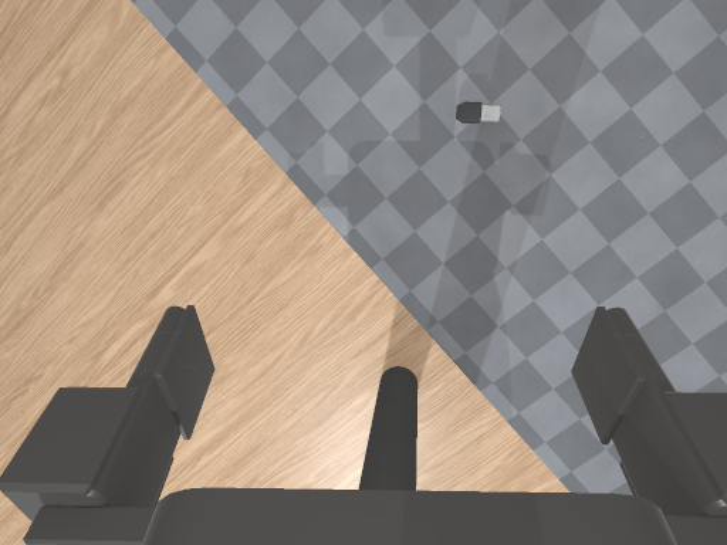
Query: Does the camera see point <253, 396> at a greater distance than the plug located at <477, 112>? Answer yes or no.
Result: yes
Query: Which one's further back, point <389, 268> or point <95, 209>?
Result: The farther one is point <95, 209>.
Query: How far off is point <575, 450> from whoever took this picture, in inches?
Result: 17.0 inches or so.
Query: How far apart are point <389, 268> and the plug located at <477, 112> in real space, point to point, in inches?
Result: It's about 5.9 inches.
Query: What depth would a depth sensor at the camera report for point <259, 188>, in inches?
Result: I'd say 40.8 inches.
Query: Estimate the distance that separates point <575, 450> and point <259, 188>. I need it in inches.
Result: It's about 32.5 inches.
